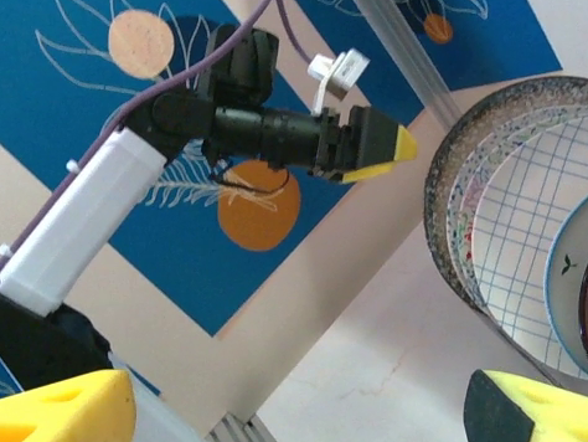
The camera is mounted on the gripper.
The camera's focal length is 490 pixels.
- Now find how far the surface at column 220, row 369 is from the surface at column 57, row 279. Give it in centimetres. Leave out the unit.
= 50.1
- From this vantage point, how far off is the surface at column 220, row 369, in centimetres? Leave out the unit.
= 87.4
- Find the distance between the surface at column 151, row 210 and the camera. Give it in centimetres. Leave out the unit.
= 79.6
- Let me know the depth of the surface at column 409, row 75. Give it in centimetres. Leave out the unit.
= 96.8
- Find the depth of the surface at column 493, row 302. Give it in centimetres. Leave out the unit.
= 47.2
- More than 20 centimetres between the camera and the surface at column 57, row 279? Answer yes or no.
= yes
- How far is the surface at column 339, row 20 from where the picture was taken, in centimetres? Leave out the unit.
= 89.8
